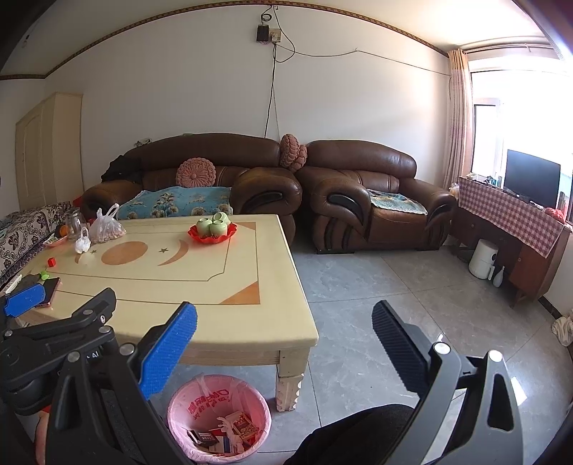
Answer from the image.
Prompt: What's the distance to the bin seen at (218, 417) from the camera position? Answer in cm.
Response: 53

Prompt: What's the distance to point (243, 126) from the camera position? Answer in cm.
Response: 204

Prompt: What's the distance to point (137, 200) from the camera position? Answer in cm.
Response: 146

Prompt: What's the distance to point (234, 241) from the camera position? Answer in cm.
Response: 82

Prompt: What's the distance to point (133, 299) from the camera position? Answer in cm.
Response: 48

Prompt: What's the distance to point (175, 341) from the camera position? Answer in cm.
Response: 10

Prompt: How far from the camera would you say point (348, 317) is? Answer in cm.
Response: 111

